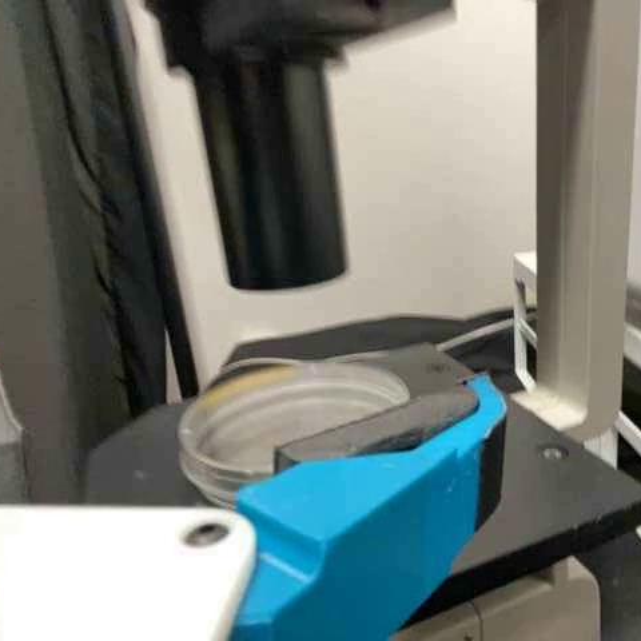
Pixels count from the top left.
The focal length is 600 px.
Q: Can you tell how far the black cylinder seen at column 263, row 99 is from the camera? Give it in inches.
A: The depth is 7.2 in.
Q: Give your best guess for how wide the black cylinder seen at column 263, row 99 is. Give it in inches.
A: It measures about 1.6 in.
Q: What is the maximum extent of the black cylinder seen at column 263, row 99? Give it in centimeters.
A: I'd say 7.2 cm.
